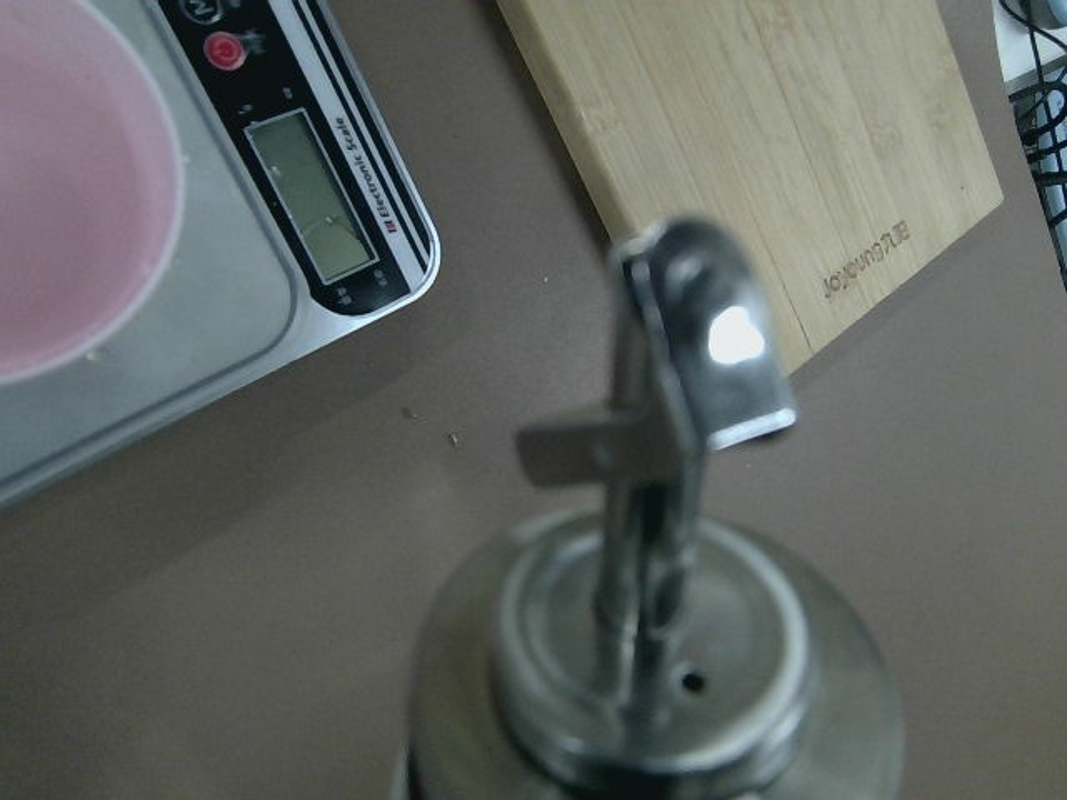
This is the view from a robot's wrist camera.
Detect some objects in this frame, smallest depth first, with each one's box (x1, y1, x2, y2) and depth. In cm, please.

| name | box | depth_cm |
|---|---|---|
| pink bowl | [0, 0, 183, 383] | 18.4 |
| electronic kitchen scale | [0, 0, 440, 503] | 25.3 |
| wooden cutting board | [500, 0, 1002, 370] | 37.2 |

